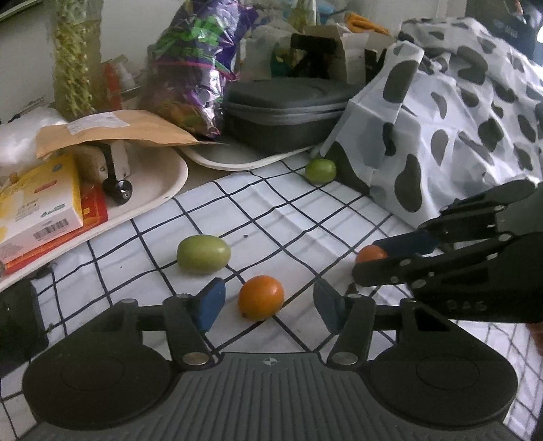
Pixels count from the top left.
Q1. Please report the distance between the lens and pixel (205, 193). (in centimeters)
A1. 24.5 cm

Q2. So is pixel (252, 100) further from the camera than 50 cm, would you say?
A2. No

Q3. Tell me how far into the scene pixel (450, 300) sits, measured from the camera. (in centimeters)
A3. 8.6 cm

